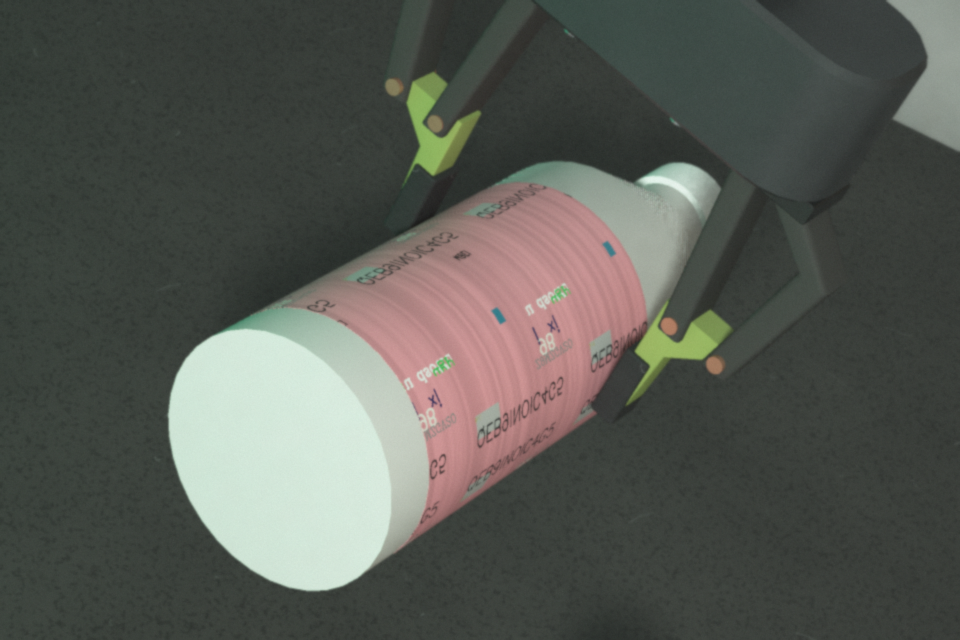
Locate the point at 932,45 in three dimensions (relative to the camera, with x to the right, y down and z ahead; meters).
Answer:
(0.393, -0.238, 2.353)

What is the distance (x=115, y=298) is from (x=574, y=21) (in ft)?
0.878

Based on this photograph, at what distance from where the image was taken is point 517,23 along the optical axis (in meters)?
0.665

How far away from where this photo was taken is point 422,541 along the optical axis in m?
0.829

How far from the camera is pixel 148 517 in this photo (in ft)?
2.618

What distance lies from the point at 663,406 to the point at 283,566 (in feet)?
0.942

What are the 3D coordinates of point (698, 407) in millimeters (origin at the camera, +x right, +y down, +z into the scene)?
(74, 30, 919)

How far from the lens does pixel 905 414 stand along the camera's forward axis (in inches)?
37.58

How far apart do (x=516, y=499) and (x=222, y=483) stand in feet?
0.719

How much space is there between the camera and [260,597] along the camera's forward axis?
79.1 cm

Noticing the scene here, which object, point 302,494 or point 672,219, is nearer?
point 302,494

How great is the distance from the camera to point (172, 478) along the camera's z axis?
81.2 centimetres

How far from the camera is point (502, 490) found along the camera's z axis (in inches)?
33.76

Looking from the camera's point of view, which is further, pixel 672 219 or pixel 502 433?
pixel 672 219

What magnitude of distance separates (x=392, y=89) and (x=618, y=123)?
33.4 cm

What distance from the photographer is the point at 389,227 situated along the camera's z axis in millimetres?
713

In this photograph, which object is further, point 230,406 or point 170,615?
point 170,615

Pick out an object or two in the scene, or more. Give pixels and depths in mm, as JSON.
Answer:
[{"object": "bottle", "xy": [426, 367], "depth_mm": 635}]
